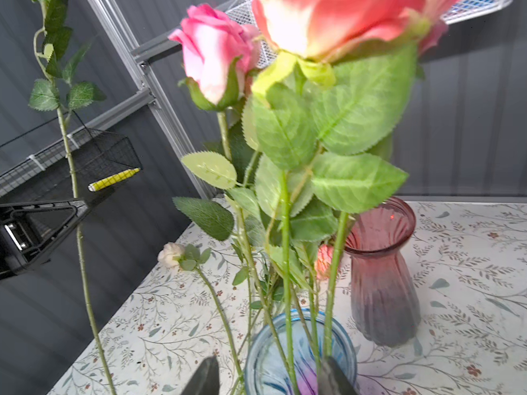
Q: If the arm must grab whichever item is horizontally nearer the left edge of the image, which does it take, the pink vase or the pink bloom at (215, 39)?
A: the pink bloom
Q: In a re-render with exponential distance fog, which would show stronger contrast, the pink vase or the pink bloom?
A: the pink bloom
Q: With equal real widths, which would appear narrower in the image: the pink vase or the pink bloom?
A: the pink vase
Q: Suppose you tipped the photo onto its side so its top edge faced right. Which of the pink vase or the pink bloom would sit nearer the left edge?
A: the pink vase
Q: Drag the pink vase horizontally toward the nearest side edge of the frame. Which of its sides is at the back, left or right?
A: left
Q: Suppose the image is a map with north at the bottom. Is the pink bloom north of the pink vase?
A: no
